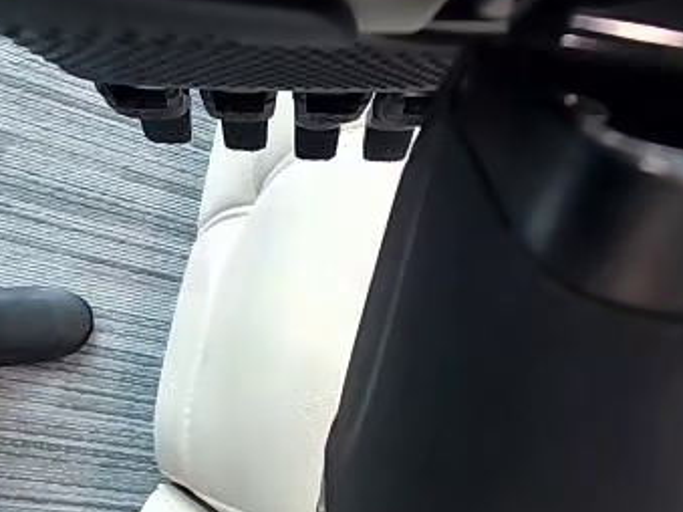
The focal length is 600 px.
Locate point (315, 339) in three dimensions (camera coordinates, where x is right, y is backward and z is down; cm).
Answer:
(-1.3, -27.3, 3.8)

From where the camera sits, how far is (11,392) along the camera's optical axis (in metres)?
0.533

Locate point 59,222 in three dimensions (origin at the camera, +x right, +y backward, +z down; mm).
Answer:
(-273, -559, -32)

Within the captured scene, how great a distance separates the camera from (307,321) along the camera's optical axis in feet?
0.916

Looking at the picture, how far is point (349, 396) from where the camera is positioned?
0.068 metres

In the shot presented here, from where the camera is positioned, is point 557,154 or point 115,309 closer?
point 557,154

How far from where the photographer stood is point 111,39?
6.0cm

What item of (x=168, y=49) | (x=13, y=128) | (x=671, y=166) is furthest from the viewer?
(x=13, y=128)

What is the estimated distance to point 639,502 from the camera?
0.053 meters

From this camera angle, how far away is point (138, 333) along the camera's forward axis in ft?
1.917

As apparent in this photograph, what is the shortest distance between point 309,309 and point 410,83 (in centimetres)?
21.5

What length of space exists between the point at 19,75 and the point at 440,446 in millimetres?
618

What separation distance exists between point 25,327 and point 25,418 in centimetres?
9.0

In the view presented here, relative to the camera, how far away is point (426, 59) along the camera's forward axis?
61 mm

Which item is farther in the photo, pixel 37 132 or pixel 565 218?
pixel 37 132

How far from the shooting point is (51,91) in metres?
0.561

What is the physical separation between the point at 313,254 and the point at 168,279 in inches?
13.97

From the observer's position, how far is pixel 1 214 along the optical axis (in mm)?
535

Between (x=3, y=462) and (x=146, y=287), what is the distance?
19.8 centimetres

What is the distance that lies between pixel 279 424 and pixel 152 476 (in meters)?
0.368

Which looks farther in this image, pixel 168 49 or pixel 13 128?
pixel 13 128

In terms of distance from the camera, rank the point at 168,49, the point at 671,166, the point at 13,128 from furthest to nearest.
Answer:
the point at 13,128, the point at 168,49, the point at 671,166

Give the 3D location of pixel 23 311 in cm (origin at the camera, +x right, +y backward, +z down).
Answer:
(-28.2, -51.2, 4.9)
